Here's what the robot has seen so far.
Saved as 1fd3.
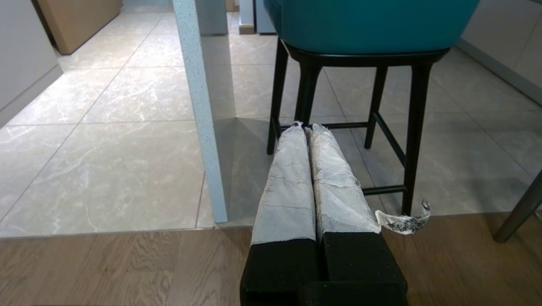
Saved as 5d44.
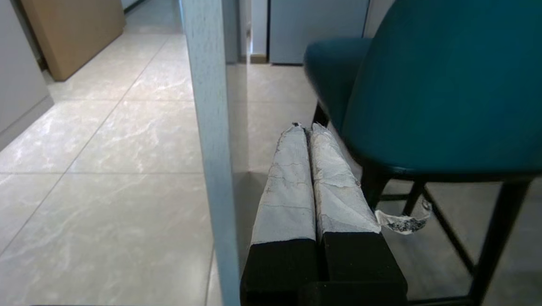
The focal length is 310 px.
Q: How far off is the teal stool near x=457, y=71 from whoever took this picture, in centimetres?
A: ~29.3 cm
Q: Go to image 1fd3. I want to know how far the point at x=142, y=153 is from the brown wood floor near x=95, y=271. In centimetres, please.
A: ~49.6 cm
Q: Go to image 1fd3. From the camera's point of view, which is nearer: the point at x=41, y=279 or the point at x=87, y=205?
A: the point at x=41, y=279
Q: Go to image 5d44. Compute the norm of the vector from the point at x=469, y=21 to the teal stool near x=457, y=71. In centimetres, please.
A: ~4.9 cm
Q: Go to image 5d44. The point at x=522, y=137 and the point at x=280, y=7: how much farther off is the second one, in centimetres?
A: ~151.0 cm
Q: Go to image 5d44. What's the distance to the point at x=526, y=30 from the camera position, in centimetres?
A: ~25.9 cm
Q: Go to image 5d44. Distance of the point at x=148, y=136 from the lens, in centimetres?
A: ~138.5 cm
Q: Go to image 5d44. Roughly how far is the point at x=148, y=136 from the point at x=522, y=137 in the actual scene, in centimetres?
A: ~133.7 cm
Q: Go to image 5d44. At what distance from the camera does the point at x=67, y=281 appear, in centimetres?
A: ~83.4 cm
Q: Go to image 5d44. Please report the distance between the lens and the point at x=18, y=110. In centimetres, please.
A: ~135.6 cm
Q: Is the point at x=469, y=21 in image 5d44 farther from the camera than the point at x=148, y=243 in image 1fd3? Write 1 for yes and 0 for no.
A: 0
